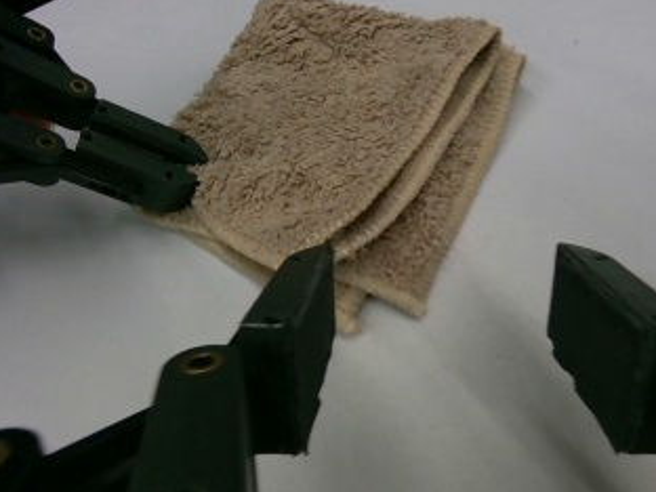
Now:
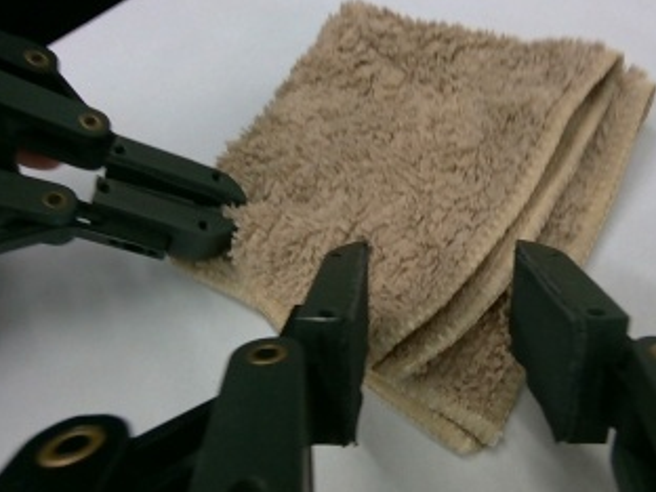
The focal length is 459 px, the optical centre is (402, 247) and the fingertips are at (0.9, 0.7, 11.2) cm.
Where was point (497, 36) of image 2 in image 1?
[407, 18]
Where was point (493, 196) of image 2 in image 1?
[403, 131]
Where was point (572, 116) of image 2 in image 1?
[464, 72]
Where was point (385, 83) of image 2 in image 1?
[317, 58]
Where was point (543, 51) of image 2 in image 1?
[442, 28]
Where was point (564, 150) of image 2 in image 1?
[460, 99]
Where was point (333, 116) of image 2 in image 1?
[274, 88]
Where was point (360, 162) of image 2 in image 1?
[297, 120]
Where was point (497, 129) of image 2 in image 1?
[407, 86]
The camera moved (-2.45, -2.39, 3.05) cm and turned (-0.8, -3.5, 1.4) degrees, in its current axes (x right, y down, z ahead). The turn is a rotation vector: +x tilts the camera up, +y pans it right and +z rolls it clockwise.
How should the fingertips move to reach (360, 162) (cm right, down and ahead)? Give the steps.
In image 1: (297, 120)
Lens distortion: small
Without the rotation = (297, 120) rotated by (0.8, 3.5, -1.4) degrees = (323, 117)
Disparity in y = 117 - 162 = -45 px
Pixels from centre = 117 - 247 = -130 px
Depth = (focal length * move down - pixels from centre * move ahead) / disparity = (459 * (-2.39) - (-130) * 3.05) / (-45) = (-1097.01 - (-396.5)) / (-45) = -700.51 / (-45) = 15.6 cm
Right of the camera = (x - centre x) * depth / focal length = (360 - 402) * 15.6 / 459 = -1.4 cm
Down from the camera = (y - centre y) * depth / focal length = (162 - 247) * 15.6 / 459 = -2.9 cm
Offset = (right, down, depth) - fingertips = (-1.4, -2.9, 15.6) - (0.9, 0.7, 11.2) = (-2.3, -3.6, 4.4) cm
Between the fingers? no
